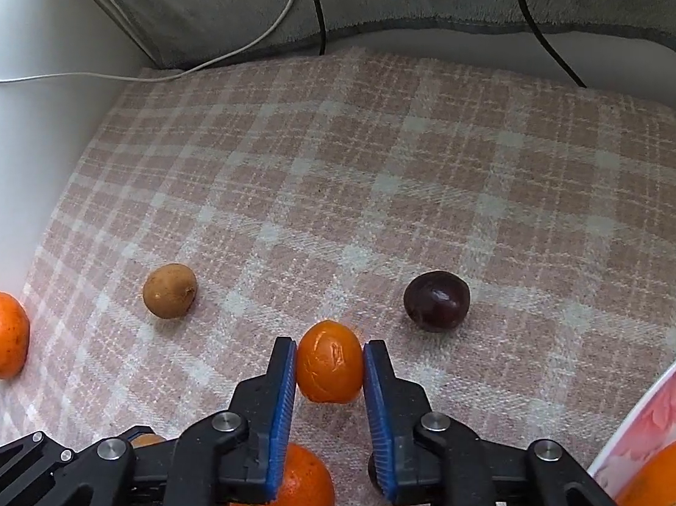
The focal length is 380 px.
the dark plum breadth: 0.9 inches.
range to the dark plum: 4.9 inches.
